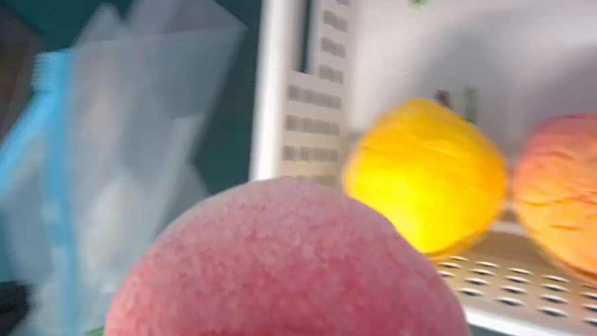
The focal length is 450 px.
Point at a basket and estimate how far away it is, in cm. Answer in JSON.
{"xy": [536, 27], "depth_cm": 23.6}
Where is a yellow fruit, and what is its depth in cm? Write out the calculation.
Pixel: (423, 171)
Edge pixels: (371, 128), (491, 223)
Span in pixels = √((491 − 371)² + (223 − 128)²) = 153 px
Physical span ≈ 6.8 cm
Depth = focal length × physical span ÷ span in pixels = 450 × 6.8 ÷ 153 = 20.0 cm
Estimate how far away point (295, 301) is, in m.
0.07
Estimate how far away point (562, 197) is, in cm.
17.9
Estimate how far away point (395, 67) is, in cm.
27.6
